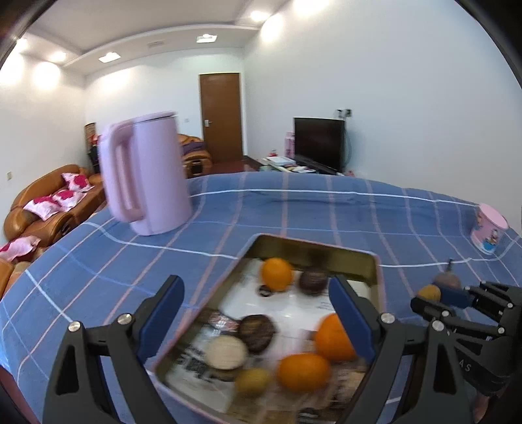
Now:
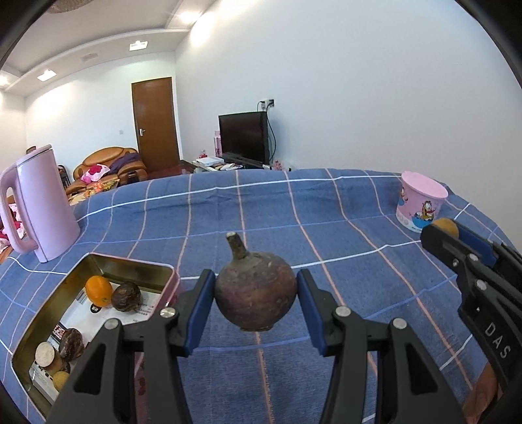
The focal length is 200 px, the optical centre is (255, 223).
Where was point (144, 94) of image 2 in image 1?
[211, 86]
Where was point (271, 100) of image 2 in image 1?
[349, 110]
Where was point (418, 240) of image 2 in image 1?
[486, 259]
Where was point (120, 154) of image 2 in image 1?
[184, 141]
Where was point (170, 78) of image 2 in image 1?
[238, 74]
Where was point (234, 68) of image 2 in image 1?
[310, 72]
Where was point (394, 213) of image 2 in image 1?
[469, 236]
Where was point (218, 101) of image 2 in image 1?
[289, 103]
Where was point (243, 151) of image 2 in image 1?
[316, 156]
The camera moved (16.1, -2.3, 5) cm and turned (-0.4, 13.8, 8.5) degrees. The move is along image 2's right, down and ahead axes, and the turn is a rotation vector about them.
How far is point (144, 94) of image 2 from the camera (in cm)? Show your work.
Same point in image 1: (211, 86)
Lens distortion: too large to triangulate
Depth ≈ 294.0 cm
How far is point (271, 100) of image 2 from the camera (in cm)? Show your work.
Same point in image 1: (349, 110)
Lens distortion: too large to triangulate
Depth ≈ 142.2 cm
